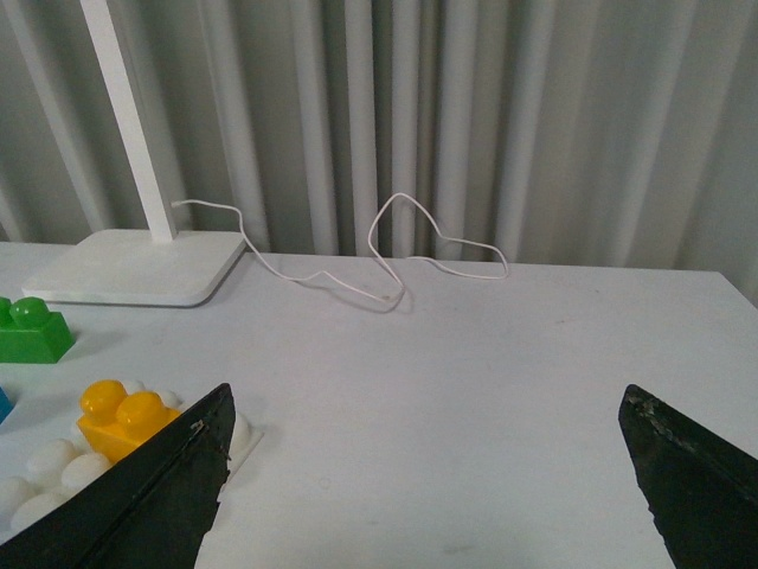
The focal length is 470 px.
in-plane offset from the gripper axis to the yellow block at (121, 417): Left: 6.3 inches, then down: 5.2 inches
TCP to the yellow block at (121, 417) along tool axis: 4.9 inches
